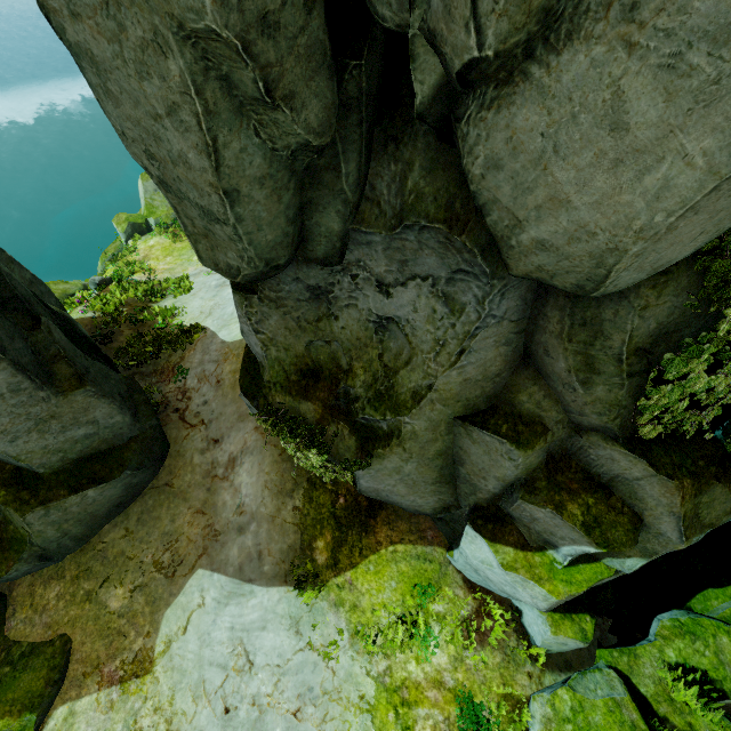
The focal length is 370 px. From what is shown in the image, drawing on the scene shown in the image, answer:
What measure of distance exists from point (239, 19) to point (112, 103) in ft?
5.47

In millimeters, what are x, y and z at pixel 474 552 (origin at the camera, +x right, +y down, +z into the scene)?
(2042, 3497, 6844)

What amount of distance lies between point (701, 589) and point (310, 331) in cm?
1114

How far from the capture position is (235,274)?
4695 mm

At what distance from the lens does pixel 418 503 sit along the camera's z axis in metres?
7.38

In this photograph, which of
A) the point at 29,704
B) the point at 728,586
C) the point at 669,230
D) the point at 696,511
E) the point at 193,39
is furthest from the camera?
the point at 728,586

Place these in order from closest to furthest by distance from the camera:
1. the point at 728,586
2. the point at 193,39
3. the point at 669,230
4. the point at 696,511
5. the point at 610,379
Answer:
the point at 193,39, the point at 669,230, the point at 610,379, the point at 696,511, the point at 728,586

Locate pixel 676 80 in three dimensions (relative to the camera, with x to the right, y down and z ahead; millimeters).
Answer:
(1871, -1713, 2197)

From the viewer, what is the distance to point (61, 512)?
8.74 m

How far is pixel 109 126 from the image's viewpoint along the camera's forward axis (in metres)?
59.5

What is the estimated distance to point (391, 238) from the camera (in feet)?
14.8

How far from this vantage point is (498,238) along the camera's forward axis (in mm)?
3721

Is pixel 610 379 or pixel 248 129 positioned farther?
pixel 610 379

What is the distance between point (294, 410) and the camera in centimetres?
673

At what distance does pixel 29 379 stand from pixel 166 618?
621 centimetres

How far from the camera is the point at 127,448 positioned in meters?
9.58

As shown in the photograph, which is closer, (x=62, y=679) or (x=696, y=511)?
(x=696, y=511)

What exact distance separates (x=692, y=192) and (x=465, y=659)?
28.5 feet

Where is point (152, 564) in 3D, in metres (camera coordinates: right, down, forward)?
(-5.37, 5.03, 9.22)

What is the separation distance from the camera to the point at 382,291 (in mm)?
5441

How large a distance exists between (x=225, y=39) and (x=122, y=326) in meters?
13.5

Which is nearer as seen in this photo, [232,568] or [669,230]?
[669,230]

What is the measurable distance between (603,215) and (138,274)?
780 inches
